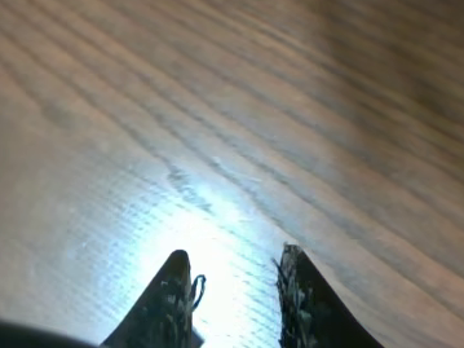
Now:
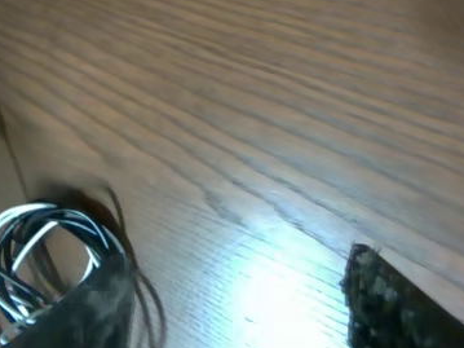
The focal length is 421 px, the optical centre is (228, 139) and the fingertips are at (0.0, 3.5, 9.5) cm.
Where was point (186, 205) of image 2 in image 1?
[145, 181]
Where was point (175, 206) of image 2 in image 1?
[130, 181]
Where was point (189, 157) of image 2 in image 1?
[156, 125]
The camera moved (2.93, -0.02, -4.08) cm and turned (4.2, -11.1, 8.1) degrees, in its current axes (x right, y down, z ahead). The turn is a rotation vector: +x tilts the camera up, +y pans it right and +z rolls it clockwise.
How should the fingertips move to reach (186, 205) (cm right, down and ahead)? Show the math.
Same point in image 1: (145, 181)
Lens distortion: small
Corrected for the turn = (145, 181) rotated by (-4.2, 11.1, -8.1) degrees = (236, 217)
Disparity in x = 236 - 186 = 50 px
Pixels from centre = 236 - 228 = 8 px
Depth = (focal length * move right - pixels from centre * move ahead) / disparity = (421 * 2.93 - 8 * (-4.08)) / 50 = (1233.53 - (-32.64)) / 50 = 1266.17 / 50 = 25.3 cm
Right of the camera = (x - centre x) * depth / focal length = (186 - 228) * 25.3 / 421 = -2.5 cm
Down from the camera = (y - centre y) * depth / focal length = (205 - 139) * 25.3 / 421 = 4.0 cm
From the fingertips = (right, down, depth) - fingertips = (-2.5, 4.0, 25.3) - (0.0, 3.5, 9.5) = (-2.5, 0.5, 15.8) cm
Between the fingers? no
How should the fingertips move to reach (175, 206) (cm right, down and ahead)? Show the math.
Same point in image 1: (130, 181)
Lens distortion: small
Corrected for the turn = (130, 181) rotated by (-4.2, 11.1, -8.1) degrees = (221, 219)
Disparity in x = 221 - 175 = 46 px
Pixels from centre = 221 - 228 = -7 px
Depth = (focal length * move right - pixels from centre * move ahead) / disparity = (421 * 2.93 - (-7) * (-4.08)) / 46 = (1233.53 - 28.56) / 46 = 1204.97 / 46 = 26.2 cm
Right of the camera = (x - centre x) * depth / focal length = (175 - 228) * 26.2 / 421 = -3.3 cm
Down from the camera = (y - centre y) * depth / focal length = (206 - 139) * 26.2 / 421 = 4.2 cm
From the fingertips = (right, down, depth) - fingertips = (-3.3, 4.2, 26.2) - (0.0, 3.5, 9.5) = (-3.3, 0.7, 16.7) cm
Between the fingers? no
